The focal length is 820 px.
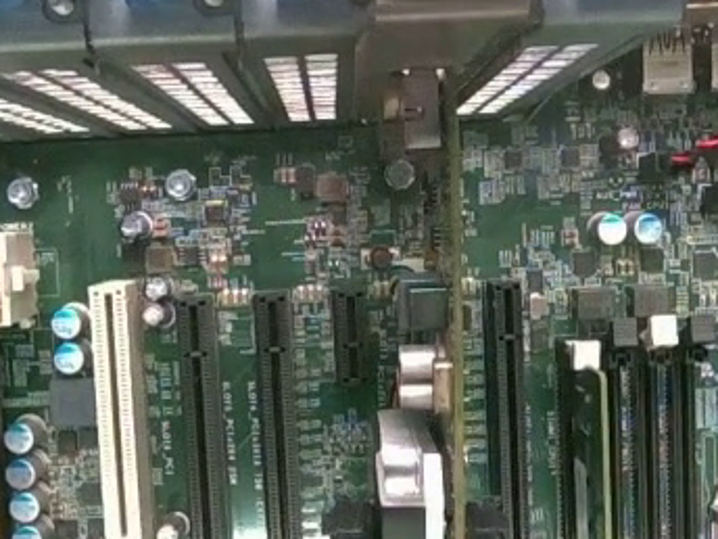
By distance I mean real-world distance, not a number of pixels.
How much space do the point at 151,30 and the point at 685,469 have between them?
186 mm

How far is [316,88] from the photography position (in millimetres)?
158

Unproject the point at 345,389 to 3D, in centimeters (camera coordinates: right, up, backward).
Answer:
(-0.4, -3.3, -22.5)

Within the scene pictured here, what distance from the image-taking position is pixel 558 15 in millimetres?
113

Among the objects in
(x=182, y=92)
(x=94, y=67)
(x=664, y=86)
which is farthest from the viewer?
(x=664, y=86)

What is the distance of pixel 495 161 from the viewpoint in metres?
0.223

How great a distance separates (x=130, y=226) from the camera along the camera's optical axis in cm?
21.6

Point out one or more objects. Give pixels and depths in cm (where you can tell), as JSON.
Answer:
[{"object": "motherboard", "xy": [708, 306], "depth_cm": 22.6}, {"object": "gpu", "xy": [412, 464]}]

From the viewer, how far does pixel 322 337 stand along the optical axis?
224 mm

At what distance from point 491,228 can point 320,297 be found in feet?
0.164

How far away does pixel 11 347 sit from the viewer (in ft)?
0.728

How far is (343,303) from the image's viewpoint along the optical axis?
21.8 cm

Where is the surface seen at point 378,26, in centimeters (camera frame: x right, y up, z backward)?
(0.3, 3.3, -11.2)

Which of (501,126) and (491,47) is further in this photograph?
(501,126)

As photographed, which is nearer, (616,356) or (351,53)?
(351,53)

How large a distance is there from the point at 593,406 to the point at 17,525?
6.05 inches

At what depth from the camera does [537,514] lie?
8.97 inches

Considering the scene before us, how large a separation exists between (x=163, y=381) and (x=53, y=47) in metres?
0.127
